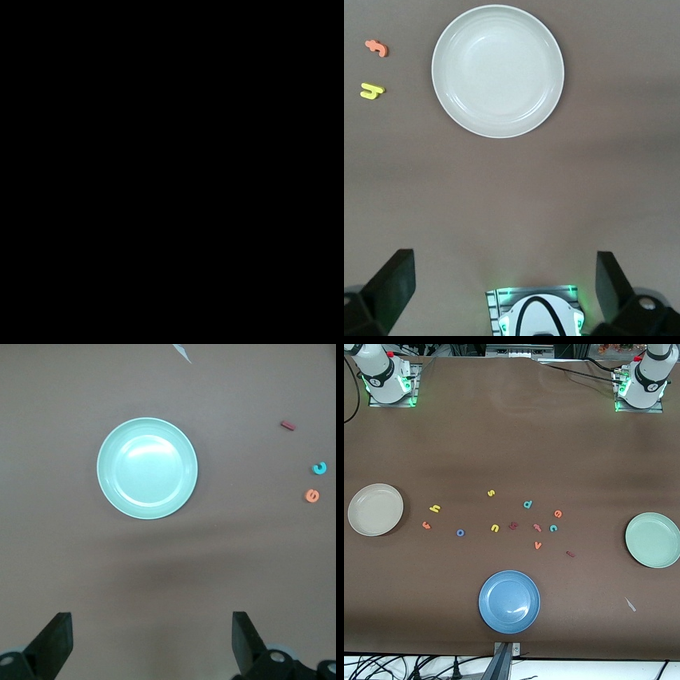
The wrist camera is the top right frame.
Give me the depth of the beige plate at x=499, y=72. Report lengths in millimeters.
Somewhere near 483 millimeters.
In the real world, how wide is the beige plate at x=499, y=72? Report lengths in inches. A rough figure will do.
roughly 8 inches
